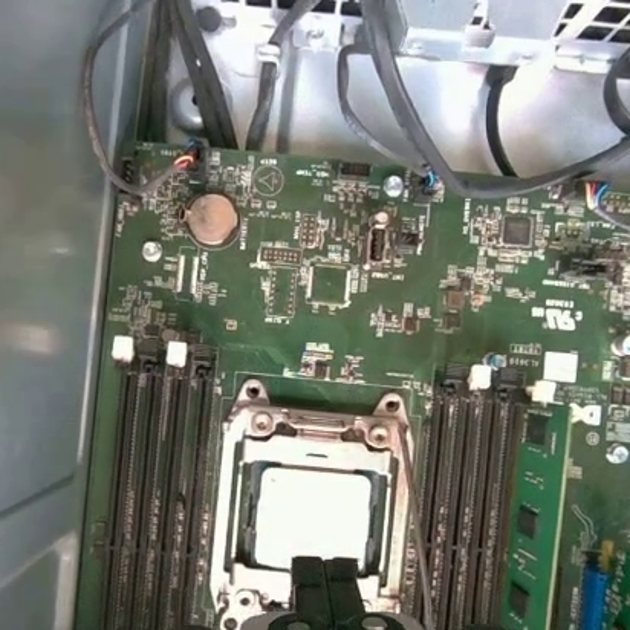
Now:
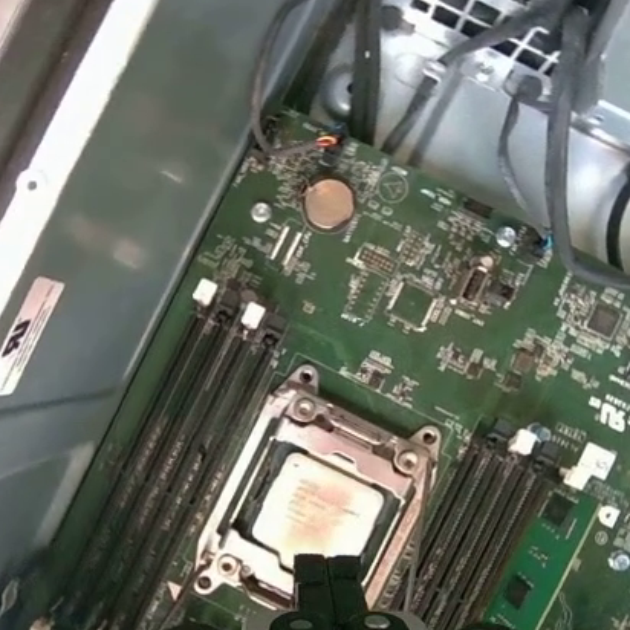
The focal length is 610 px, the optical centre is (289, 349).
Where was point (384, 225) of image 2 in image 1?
[274, 219]
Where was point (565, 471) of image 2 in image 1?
[531, 389]
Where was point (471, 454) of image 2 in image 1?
[438, 406]
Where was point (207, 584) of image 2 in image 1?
[233, 625]
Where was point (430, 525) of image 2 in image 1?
[424, 488]
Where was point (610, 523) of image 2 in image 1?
[596, 421]
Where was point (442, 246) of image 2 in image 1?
[336, 218]
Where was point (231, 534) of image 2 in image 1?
[237, 568]
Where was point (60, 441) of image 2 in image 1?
[32, 544]
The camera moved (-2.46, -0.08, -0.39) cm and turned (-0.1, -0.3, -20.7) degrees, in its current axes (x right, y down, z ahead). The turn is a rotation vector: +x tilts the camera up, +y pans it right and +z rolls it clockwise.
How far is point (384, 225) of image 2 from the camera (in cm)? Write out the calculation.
In image 1: (274, 219)
Lens distortion: small
Corrected for the turn = (274, 219) rotated by (0.1, 0.3, 20.7) degrees = (324, 222)
Disparity in x = 324 − 384 = -60 px
Pixels from centre = 324 − 289 = 35 px
Depth = (focal length × move right − pixels from centre × move ahead) ÷ disparity = (610 × (-2.46) − 35 × (-0.39)) ÷ (-60) = (-1500.6 − (-13.65)) ÷ (-60) = -1486.95 ÷ (-60) = 24.8 cm
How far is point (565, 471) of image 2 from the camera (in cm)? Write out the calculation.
In image 1: (531, 389)
Lens distortion: small
Corrected for the turn = (531, 389) rotated by (0.1, 0.3, 20.7) degrees = (505, 472)
Disparity in x = 505 − 565 = -60 px
Pixels from centre = 505 − 289 = 216 px
Depth = (focal length × move right − pixels from centre × move ahead) ÷ disparity = (610 × (-2.46) − 216 × (-0.39)) ÷ (-60) = (-1500.6 − (-84.24)) ÷ (-60) = -1416.36 ÷ (-60) = 23.6 cm
